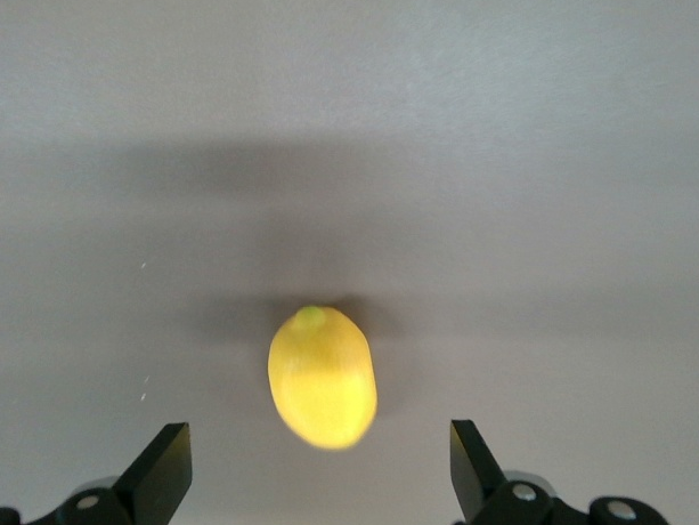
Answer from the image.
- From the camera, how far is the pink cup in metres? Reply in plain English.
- I'd need a view that shows the pink cup, and this one doesn't.
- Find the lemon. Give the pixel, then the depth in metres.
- [322, 377], 0.239 m
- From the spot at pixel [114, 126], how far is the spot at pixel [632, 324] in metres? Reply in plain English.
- Best guess: 0.336 m.
